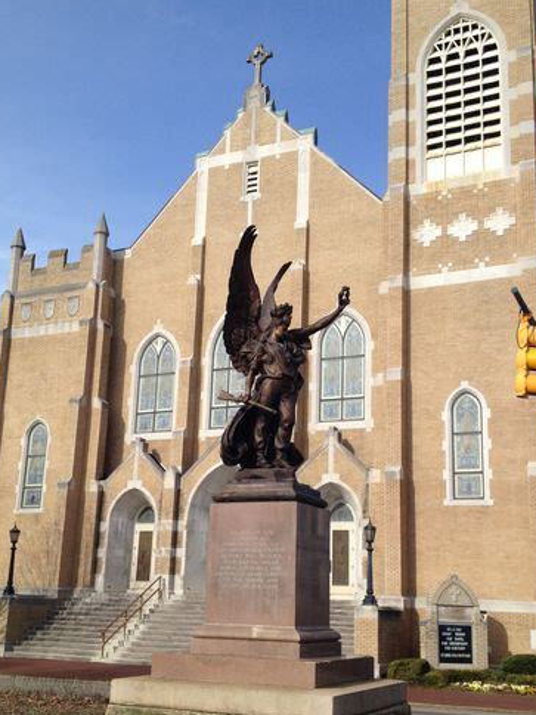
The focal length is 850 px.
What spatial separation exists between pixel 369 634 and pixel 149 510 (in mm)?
10924

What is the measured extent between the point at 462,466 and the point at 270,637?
15.3 m

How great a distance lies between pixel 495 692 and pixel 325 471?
8113 mm

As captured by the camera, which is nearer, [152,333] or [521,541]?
[521,541]

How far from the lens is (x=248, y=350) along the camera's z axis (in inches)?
466

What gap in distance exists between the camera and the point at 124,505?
96.0 feet

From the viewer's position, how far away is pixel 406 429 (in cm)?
2466

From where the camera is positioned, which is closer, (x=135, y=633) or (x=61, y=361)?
(x=135, y=633)

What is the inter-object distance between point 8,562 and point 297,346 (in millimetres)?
21785

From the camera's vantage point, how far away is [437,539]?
23.6m

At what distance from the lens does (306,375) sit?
90.3ft

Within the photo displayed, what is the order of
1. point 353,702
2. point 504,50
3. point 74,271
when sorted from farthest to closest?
point 74,271, point 504,50, point 353,702

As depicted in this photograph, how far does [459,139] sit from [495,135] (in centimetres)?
109

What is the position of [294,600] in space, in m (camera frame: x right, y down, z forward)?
(0.31, 2.83, 9.80)

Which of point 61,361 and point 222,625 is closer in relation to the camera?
point 222,625

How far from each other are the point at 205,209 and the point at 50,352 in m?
7.93

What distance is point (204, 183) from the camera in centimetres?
3142

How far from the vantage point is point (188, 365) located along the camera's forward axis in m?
29.1

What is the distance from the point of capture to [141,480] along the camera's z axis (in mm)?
28596

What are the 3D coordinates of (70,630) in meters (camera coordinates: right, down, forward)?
(-6.18, 8.51, 26.26)

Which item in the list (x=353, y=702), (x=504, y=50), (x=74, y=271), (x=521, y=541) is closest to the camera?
(x=353, y=702)

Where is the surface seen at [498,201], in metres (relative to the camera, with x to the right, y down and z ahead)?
(6.91, -4.67, 25.64)

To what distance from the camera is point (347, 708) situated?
352 inches
